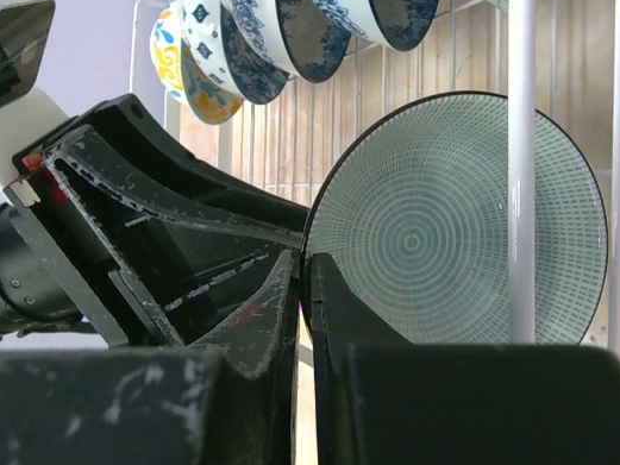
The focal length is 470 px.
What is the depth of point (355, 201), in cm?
15.3
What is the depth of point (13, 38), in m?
0.162
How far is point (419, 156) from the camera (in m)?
0.156
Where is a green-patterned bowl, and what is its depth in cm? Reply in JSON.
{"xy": [408, 214], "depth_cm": 16.5}
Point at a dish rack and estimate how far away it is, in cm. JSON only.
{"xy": [601, 23], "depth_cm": 21.5}
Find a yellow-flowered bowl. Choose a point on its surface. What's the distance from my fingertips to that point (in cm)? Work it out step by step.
Where the fingertips would meet: pixel (310, 257), depth ≈ 14.9 cm
Yellow-flowered bowl: pixel (215, 106), depth ≈ 41.9 cm
Ahead = object depth - fingertip depth = 41.9 - 14.9 = 27.0 cm
Right of the fingertips ≈ -9.2 cm
Down from the fingertips ≈ -9.9 cm
Straight-line distance = √(ahead² + right² + down²) = √(27.0² + (-9.2)² + (-9.9)²) = 30.2 cm
